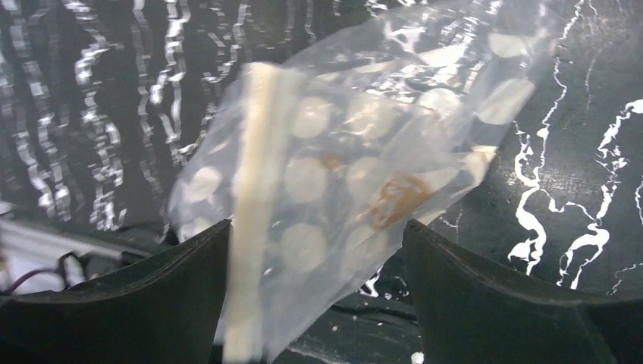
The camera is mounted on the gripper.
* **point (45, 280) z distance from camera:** 531 mm
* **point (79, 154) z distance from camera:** 418 mm
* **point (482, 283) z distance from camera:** 79 mm
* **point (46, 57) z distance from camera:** 386 mm
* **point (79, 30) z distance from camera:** 358 mm
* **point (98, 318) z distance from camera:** 60 mm
